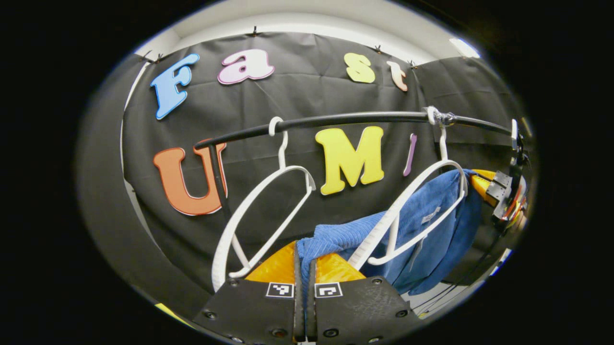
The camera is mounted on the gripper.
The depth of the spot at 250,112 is 45.3 cm.
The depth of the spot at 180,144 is 38.6 cm.
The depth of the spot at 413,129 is 68.8 cm.
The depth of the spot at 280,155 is 23.9 cm.
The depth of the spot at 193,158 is 41.6 cm.
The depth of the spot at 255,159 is 49.3 cm.
